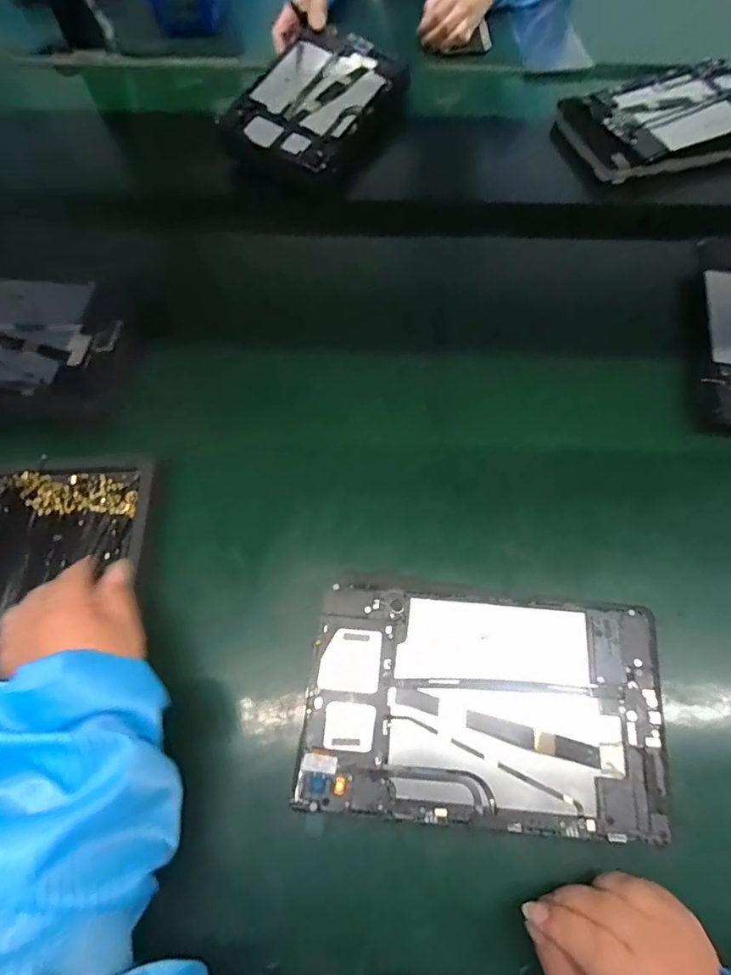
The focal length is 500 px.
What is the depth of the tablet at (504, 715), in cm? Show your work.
Opposite edges: (306, 693), (664, 729)
True size ≈ 25.1 cm
Size in pixels = sqrt((664 - 306)^2 + (729 - 693)^2) = 360 px
Depth = focal length * true size / size in pixels = 500 * 25.1 / 360 = 34.9 cm
